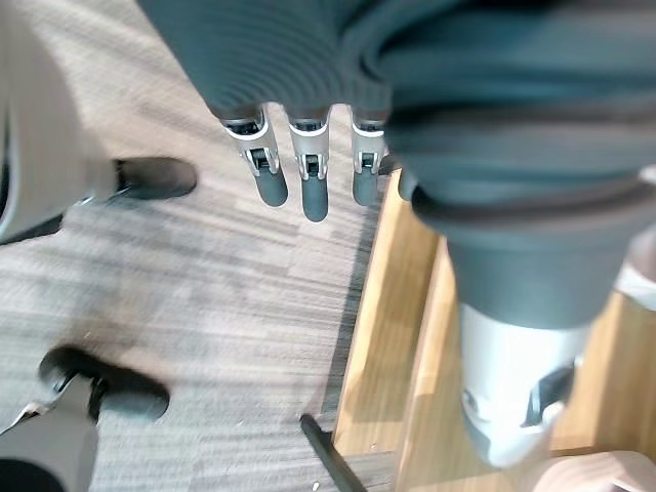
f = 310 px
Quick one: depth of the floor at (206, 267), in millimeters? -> 532 millimeters
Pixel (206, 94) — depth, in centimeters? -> 7.7 centimeters
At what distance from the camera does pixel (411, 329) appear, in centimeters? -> 59.1 centimeters
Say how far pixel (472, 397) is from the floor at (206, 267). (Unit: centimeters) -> 49.7 centimeters
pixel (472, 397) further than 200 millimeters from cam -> no
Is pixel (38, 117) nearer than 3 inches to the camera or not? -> no
